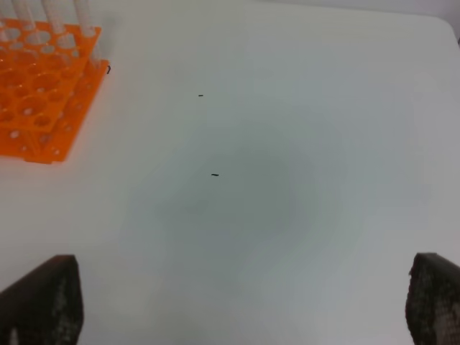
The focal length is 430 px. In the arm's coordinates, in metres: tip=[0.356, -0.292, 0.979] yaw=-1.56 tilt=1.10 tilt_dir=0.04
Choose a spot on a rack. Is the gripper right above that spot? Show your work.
Rack: at (40, 93)
Going straight down, the gripper lands: below the picture
Error right in the picture ≈ -0.210 m
Error up in the picture ≈ 0.309 m
Picture right, in the arm's axes = (cos(yaw), sin(yaw)) = (cos(-1.56), sin(-1.56)) = (0.011, -1.000)
Picture up, in the arm's axes = (-sin(yaw), cos(yaw)) = (1.000, 0.011)
Move = error right × picture right + error up × picture up = -0.210 × (0.011, -1.000) + 0.309 × (1.000, 0.011) = (0.307, 0.213) m
New position = tip + move = (0.356, -0.292) + (0.307, 0.213) = (0.663, -0.079) m
Distance to move = √(0.307² + 0.213²) = 0.374 m
Lined up (within 0.02 m)? 0.374 ≥ 0.02, so no
